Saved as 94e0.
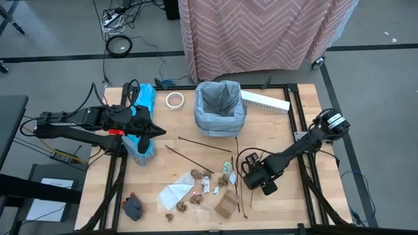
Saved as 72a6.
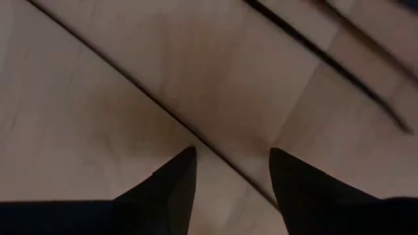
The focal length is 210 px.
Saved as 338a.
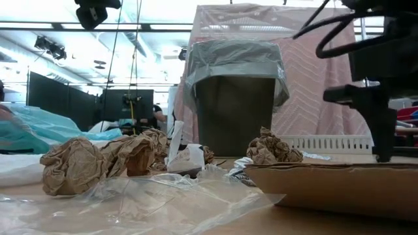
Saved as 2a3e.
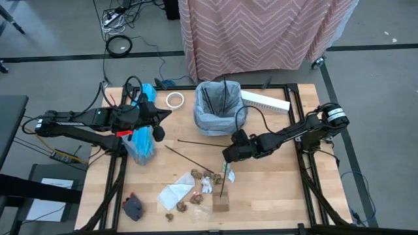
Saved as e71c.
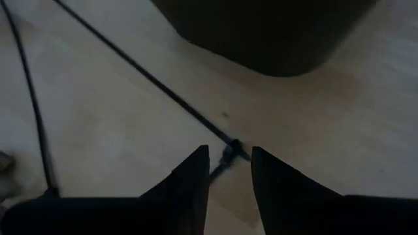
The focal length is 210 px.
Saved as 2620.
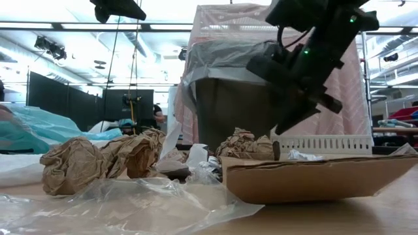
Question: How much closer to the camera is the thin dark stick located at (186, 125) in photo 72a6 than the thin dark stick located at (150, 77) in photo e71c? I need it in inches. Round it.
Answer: 3 inches

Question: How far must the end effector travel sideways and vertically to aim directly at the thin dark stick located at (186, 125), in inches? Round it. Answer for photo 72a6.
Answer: Left by 1 inch, then up by 1 inch

